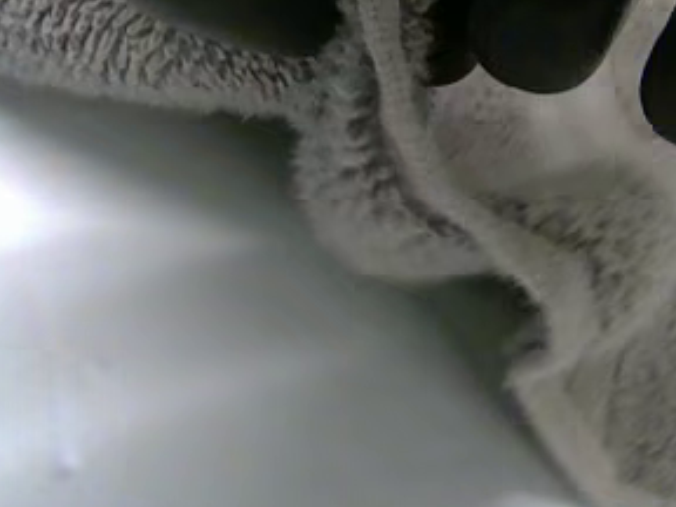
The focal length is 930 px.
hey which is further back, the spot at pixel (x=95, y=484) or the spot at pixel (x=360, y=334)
the spot at pixel (x=360, y=334)

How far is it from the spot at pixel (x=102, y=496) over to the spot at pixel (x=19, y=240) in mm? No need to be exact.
47 mm

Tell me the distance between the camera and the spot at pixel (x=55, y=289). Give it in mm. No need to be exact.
158 mm

